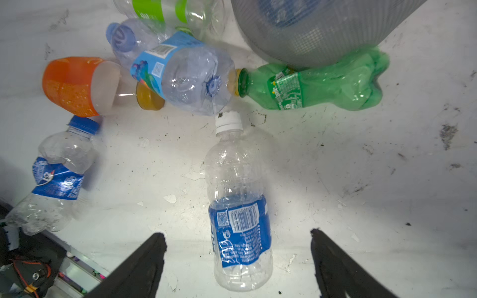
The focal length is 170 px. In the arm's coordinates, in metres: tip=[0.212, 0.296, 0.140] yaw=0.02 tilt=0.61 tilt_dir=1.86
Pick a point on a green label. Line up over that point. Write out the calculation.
Green label: at (284, 84)
Going straight down, the gripper lands at: (246, 210)
Gap right in the image ~ 0.038 m
Gap up in the image ~ 0.109 m
Image right, in the arm's axes = (cos(yaw), sin(yaw)) = (cos(0.02), sin(0.02)) = (1.000, 0.020)
Image up, in the arm's axes = (-sin(yaw), cos(yaw)) = (-0.020, 1.000)
Move = gap right * image right + gap up * image up = 0.038 * (1.000, 0.020) + 0.109 * (-0.020, 1.000) = (0.036, 0.110) m
Goal = tip + move = (0.212, 0.296) + (0.036, 0.110) = (0.248, 0.406) m
Distance to move = sqrt(0.036**2 + 0.110**2) = 0.116 m
Lined up already (within 0.02 m)? 0.116 >= 0.02, so no
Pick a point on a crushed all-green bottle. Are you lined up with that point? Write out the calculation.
Crushed all-green bottle: at (343, 84)
Going straight down, the gripper lands at: (246, 210)
Gap right in the image ~ 0.091 m
Gap up in the image ~ 0.106 m
Image right, in the arm's axes = (cos(yaw), sin(yaw)) = (cos(0.02), sin(0.02)) = (1.000, 0.020)
Image up, in the arm's axes = (-sin(yaw), cos(yaw)) = (-0.020, 1.000)
Move = gap right * image right + gap up * image up = 0.091 * (1.000, 0.020) + 0.106 * (-0.020, 1.000) = (0.089, 0.108) m
Goal = tip + move = (0.212, 0.296) + (0.089, 0.108) = (0.301, 0.404) m
Distance to move = sqrt(0.089**2 + 0.108**2) = 0.140 m
Lined up (within 0.02 m)? 0.140 >= 0.02, so no
